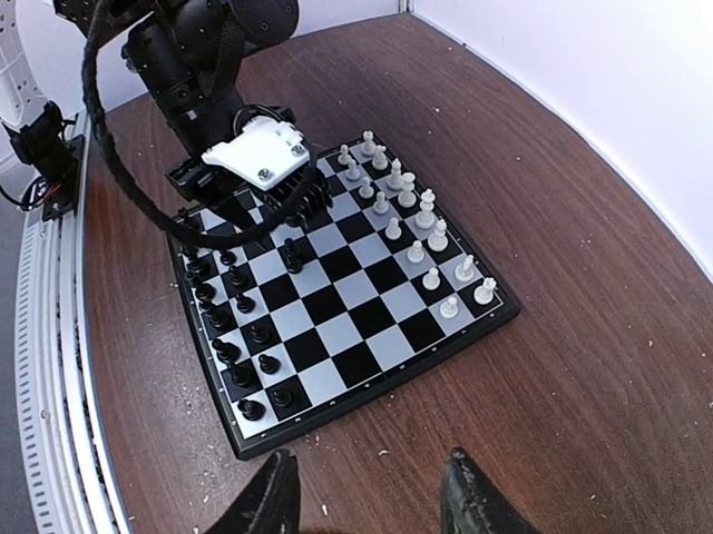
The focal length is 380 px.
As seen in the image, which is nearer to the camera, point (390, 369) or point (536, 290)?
point (390, 369)

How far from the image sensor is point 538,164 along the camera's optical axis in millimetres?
449

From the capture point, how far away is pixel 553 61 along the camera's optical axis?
49.1cm

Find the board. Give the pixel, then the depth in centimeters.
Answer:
[345,295], 34.3 centimeters

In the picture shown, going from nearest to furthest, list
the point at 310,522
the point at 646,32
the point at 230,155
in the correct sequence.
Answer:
the point at 230,155 → the point at 310,522 → the point at 646,32

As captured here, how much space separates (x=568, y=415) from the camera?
28.9cm

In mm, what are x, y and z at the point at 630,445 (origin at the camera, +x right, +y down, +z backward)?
(252, 171, -266)

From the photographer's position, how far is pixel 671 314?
0.331 m

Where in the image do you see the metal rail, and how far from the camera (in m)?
(45,334), 0.341 m

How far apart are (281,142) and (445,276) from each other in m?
0.200

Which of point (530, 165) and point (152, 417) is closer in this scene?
point (152, 417)

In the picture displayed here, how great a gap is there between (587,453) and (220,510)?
1.068 feet

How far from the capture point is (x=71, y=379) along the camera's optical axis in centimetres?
31.6

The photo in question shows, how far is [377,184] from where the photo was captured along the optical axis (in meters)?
0.413

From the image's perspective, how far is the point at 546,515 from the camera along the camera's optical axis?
245 mm

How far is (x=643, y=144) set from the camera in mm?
409

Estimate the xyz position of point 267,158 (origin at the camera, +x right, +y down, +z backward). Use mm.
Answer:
(-56, -63, -216)

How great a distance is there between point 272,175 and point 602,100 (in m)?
0.503

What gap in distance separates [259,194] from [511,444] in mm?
281
